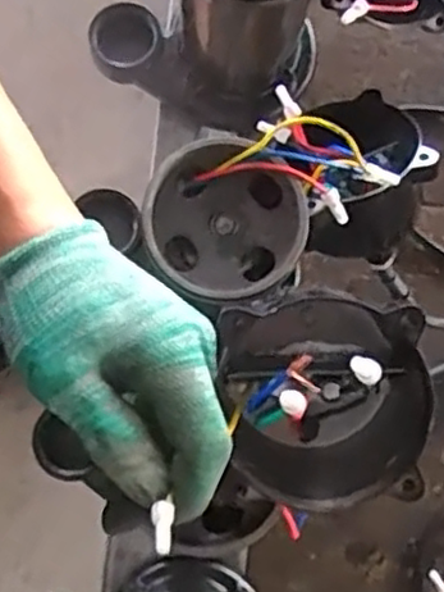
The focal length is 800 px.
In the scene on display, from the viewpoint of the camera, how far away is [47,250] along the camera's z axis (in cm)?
35.4

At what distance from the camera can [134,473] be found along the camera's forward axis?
1.111ft

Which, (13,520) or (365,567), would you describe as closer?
(365,567)

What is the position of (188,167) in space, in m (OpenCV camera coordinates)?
(-0.019, -0.073, 0.449)

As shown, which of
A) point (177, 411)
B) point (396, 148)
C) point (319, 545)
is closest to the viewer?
point (177, 411)

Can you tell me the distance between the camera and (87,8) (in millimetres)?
1412

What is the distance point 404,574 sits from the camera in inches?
23.44

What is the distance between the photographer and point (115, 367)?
13.32 inches

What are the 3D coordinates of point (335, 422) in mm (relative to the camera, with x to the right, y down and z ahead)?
(57, 63, 412)

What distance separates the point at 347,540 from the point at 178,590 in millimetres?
126

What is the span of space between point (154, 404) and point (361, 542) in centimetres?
31.8

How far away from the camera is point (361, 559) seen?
1.953 ft

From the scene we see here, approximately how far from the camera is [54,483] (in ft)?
4.32

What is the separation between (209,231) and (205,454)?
160 mm

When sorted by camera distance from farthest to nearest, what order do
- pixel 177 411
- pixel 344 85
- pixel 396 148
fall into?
pixel 344 85
pixel 396 148
pixel 177 411

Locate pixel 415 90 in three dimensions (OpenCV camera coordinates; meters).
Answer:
(0.158, -0.168, 0.643)

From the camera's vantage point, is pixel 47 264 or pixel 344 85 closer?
pixel 47 264

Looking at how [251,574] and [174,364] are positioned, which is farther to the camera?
[251,574]

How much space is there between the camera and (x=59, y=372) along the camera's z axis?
334 mm

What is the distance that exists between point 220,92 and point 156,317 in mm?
316

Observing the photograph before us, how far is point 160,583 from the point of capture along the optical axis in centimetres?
56.6

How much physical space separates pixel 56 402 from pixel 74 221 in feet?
0.28

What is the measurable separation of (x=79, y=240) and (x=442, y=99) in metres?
0.40
